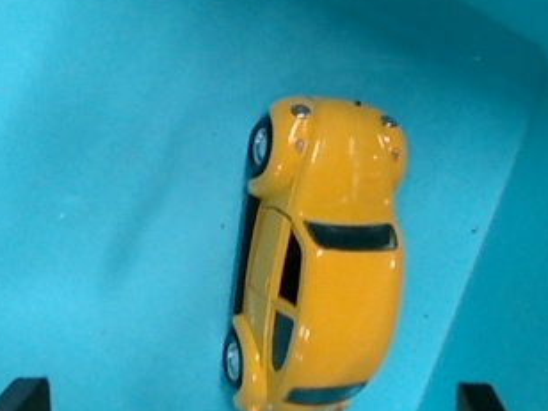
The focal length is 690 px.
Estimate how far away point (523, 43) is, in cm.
26.0
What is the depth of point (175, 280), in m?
0.217
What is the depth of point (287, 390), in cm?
20.4
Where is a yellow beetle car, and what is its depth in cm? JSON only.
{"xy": [321, 258], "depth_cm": 19.6}
